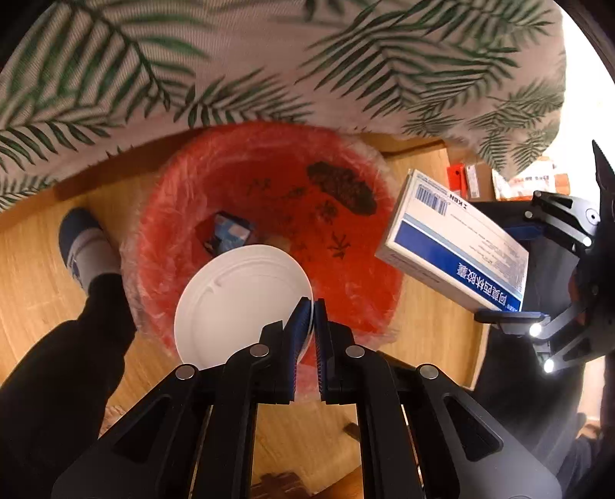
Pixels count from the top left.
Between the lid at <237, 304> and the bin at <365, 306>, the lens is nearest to the lid.
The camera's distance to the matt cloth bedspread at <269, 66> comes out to 0.091 meters.
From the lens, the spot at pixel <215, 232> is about 0.366 meters away.
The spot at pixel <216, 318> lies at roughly 0.136 meters from the camera.
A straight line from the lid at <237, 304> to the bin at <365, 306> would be 0.225 meters long.
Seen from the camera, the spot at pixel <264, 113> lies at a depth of 0.153 meters.
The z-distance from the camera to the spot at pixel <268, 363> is 0.076 meters.
